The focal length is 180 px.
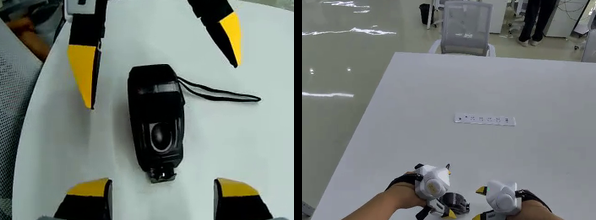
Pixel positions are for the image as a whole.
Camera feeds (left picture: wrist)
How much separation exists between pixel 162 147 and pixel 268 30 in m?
0.439

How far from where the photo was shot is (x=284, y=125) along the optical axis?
7.84 inches

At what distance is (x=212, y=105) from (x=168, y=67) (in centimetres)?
10.4

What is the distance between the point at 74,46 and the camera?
0.378ft

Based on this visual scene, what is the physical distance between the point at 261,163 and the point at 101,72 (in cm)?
25.9

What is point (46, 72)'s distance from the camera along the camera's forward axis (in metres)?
0.281

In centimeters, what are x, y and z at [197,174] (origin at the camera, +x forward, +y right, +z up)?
(17.6, 5.2, -6.9)

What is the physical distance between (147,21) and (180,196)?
1.142 ft

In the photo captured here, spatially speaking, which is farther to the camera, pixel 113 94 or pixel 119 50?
pixel 119 50

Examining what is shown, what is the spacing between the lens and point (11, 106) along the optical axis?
8.92 inches

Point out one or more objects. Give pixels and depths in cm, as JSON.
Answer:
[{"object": "tape measure", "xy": [155, 117], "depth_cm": 13.5}]

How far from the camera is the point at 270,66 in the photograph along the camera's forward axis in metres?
0.272

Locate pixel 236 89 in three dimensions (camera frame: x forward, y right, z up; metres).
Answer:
(0.240, 0.133, 0.029)

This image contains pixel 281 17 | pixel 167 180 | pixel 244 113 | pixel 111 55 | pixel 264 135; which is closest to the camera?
pixel 167 180

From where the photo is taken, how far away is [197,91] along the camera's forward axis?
0.240 m

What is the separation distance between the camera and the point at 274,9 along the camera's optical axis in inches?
18.36

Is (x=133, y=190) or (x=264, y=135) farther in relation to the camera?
(x=264, y=135)

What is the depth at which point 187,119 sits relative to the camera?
21.6 centimetres
